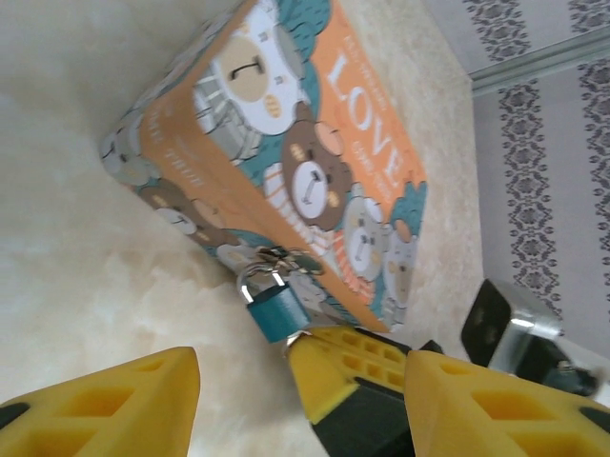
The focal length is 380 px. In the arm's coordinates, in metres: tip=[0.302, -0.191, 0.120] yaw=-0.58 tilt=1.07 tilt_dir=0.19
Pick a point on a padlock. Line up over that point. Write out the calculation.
Padlock: pixel (278, 313)
Going straight down, the gripper lands at: (98, 341)
Error right in the picture ≈ 0.064 m
Error up in the picture ≈ 0.012 m
Picture right, in the arm's axes = (cos(yaw), sin(yaw)) = (cos(-0.58), sin(-0.58)) = (0.836, -0.548)
Picture up, in the arm's axes = (-sin(yaw), cos(yaw)) = (0.548, 0.836)
Move = error right × picture right + error up × picture up = 0.064 × (0.836, -0.548) + 0.012 × (0.548, 0.836) = (0.060, -0.025) m
Goal = tip + move = (0.302, -0.191) + (0.060, -0.025) = (0.362, -0.216) m
Distance to move = √(0.060² + (-0.025)²) = 0.065 m
Lined up before the move (within 0.02 m)? 0.065 ≥ 0.02, so no
